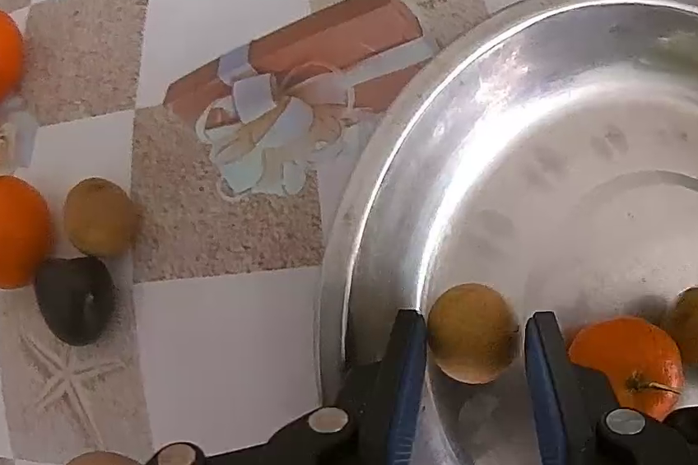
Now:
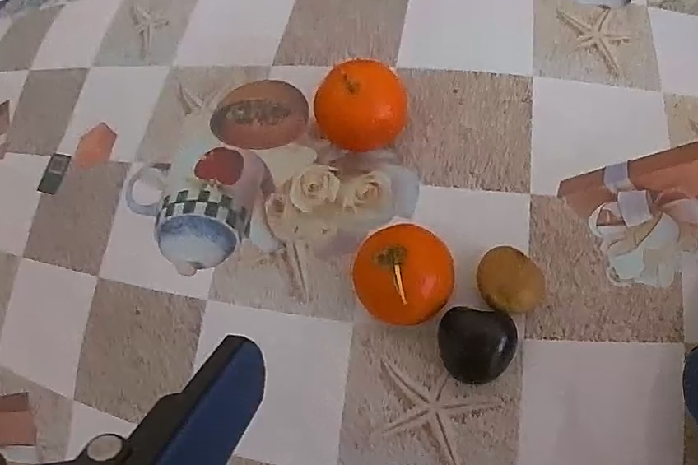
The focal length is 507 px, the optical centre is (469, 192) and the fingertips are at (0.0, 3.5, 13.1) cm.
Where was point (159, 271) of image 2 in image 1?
out of view
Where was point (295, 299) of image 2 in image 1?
out of view
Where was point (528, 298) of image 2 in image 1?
[95, 237]
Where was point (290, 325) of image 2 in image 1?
out of view
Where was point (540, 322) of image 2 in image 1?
[147, 261]
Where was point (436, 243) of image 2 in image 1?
[26, 191]
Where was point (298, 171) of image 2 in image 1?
out of view
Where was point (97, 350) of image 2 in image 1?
out of view
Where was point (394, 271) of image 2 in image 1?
out of view
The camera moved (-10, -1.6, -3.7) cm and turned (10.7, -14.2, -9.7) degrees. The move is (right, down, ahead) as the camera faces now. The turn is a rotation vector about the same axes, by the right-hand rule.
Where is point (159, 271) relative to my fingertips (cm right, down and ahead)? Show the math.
In image 1: out of view, so can't triangulate
Depth by eye: about 19.7 cm
Right of the camera: about -14.1 cm
Down from the camera: about 3.6 cm
From the fingertips = (right, down, depth) - fingertips = (-14.1, 3.6, 19.7) - (0.0, 3.5, 13.1) = (-14.1, 0.1, 6.6) cm
Would closing now pinch that exact spot? no
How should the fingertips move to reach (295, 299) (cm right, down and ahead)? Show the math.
In image 1: out of view, so can't triangulate
Depth by eye: about 19.5 cm
Right of the camera: about -7.1 cm
Down from the camera: about 4.4 cm
From the fingertips = (right, down, depth) - fingertips = (-7.1, 4.4, 19.5) - (0.0, 3.5, 13.1) = (-7.1, 0.9, 6.4) cm
Would closing now pinch that exact spot? no
